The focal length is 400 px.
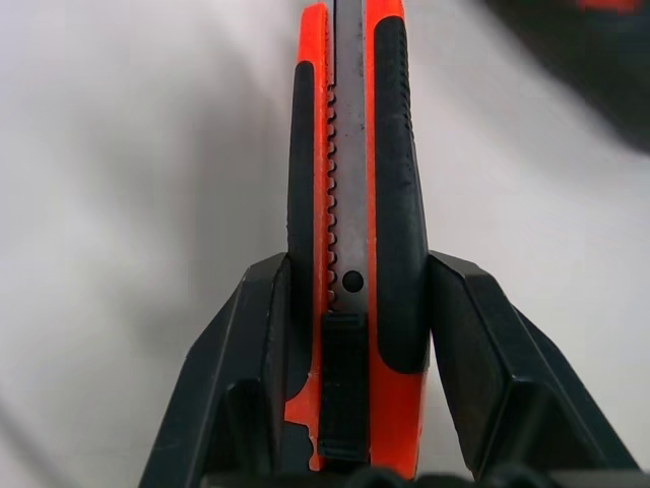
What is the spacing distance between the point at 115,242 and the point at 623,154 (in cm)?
17.1

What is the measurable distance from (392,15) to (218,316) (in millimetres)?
87

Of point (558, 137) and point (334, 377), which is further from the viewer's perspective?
point (558, 137)

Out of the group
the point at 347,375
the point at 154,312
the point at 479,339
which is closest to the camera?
the point at 479,339

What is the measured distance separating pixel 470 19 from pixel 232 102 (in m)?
0.088

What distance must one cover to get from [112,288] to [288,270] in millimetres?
62

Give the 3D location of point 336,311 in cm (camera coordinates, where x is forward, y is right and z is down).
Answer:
(9.4, 0.3, 1.6)

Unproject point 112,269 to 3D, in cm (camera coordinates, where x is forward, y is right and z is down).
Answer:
(12.1, -6.5, 0.8)

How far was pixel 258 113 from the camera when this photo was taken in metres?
0.125

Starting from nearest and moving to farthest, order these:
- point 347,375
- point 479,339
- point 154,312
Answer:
point 479,339 < point 347,375 < point 154,312

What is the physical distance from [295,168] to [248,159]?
25 mm

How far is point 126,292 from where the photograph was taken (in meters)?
0.120

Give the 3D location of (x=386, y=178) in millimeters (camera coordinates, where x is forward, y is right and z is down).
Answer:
(92, 14, -15)

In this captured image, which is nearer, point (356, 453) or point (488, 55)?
point (356, 453)

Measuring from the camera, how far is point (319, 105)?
108 mm

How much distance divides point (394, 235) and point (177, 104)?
8.9cm

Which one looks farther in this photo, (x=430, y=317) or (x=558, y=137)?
(x=558, y=137)

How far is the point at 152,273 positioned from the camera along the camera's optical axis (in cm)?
12.1

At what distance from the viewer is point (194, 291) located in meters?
0.117

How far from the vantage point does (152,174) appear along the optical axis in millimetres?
127

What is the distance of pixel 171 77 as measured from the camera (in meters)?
0.133

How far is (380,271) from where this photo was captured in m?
0.088

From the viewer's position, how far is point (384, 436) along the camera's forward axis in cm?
8.5
